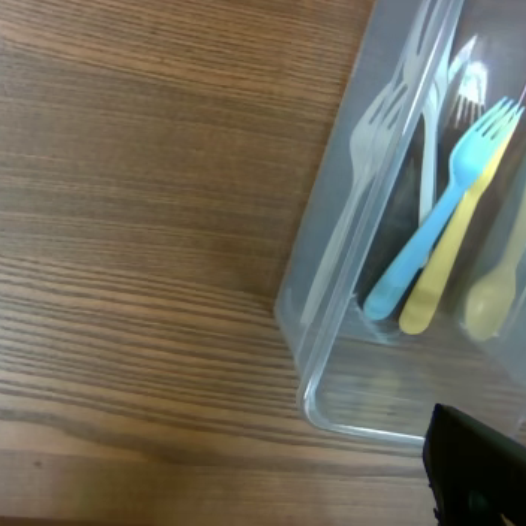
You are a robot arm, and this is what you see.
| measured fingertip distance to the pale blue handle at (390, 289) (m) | 0.274 |
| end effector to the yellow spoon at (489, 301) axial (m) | 0.231 |
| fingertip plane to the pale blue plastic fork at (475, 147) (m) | 0.242 |
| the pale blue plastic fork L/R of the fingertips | right |
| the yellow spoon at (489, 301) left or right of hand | right |
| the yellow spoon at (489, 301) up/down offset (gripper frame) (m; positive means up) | -0.110 |
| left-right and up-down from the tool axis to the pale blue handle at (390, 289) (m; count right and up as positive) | (0.134, -0.094) |
